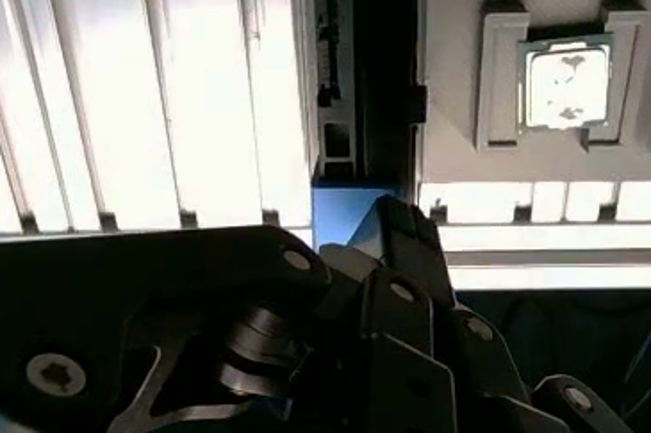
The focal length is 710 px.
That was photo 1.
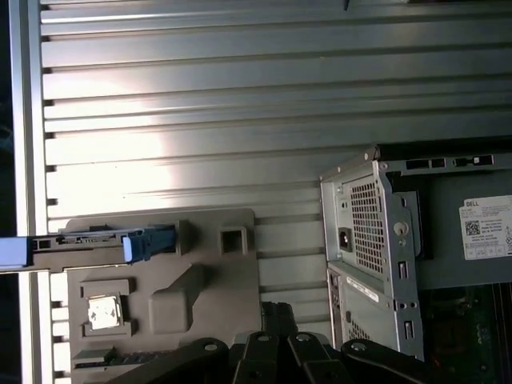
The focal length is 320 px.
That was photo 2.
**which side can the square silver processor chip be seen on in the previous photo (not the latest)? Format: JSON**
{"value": "right"}

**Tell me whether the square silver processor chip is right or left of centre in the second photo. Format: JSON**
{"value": "left"}

